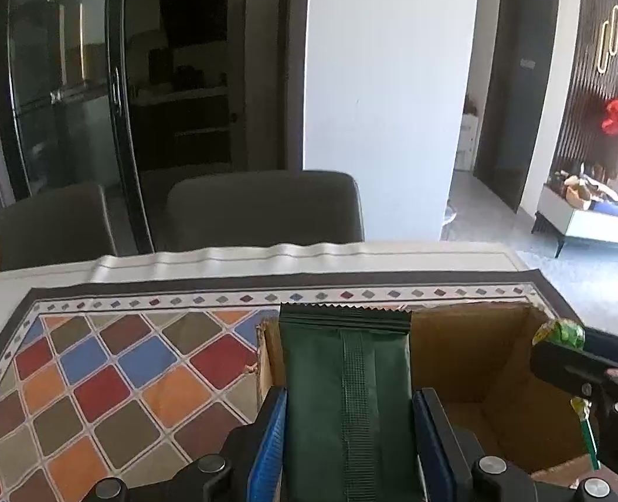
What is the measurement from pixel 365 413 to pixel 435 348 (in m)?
0.192

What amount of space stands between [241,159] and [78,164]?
77.4 cm

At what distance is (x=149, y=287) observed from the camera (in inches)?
21.33

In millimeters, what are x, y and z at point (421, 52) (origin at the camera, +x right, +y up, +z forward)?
(372, 724, 1106)

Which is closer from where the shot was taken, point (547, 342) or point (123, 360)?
point (547, 342)

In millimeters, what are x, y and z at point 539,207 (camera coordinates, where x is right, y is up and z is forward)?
(1584, 358, 2142)

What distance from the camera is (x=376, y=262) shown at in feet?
1.935

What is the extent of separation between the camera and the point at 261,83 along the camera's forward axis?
4.351ft

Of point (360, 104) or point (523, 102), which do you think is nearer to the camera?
point (360, 104)

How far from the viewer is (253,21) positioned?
47.25 inches

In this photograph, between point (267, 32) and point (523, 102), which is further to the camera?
point (523, 102)

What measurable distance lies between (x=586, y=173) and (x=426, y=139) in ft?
5.078

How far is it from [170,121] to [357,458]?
11.088ft

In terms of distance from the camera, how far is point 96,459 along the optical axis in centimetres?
28.5

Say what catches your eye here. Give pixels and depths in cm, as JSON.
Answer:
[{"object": "dark green snack packet", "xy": [346, 416], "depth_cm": 10.4}, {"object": "colourful diamond-patterned cloth", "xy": [80, 394], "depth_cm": 35.7}, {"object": "open cardboard box", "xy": [496, 352], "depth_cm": 28.6}]

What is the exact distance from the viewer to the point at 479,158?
3200 mm

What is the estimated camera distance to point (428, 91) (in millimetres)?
1184

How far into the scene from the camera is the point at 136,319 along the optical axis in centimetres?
47.5
